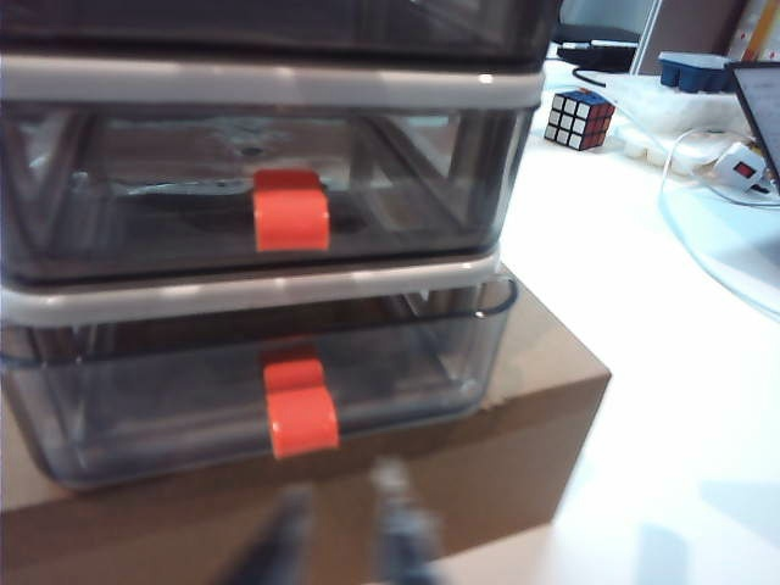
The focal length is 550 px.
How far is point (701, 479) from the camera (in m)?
0.294
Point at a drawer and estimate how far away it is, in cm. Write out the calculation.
Pixel: (134, 399)
Opposite edges: (12, 407), (491, 362)
Size in pixels = sqrt((491 - 12)^2 + (407 - 362)^2) = 481 px
Real size: about 14.2 cm
Distance from the camera = focal length * real size / size in pixels = 550 * 14.2 / 481 = 16.2 cm
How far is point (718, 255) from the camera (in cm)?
52.8
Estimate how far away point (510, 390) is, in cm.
20.5
